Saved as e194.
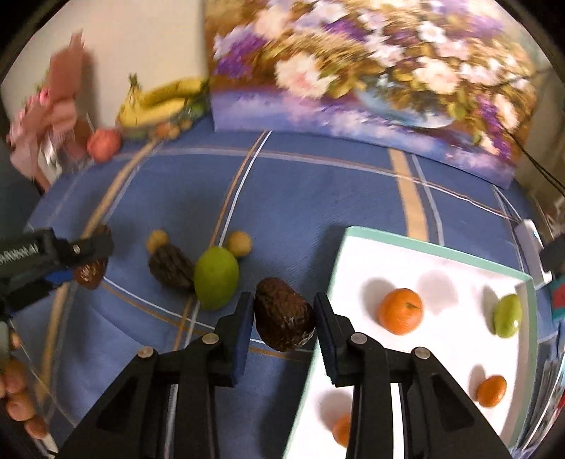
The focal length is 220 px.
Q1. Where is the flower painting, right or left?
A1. right

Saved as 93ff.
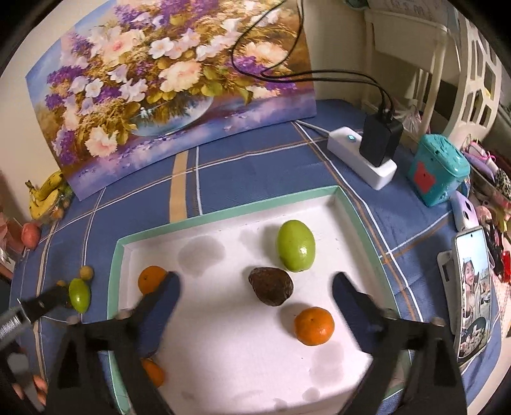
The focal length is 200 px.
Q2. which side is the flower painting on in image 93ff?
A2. left

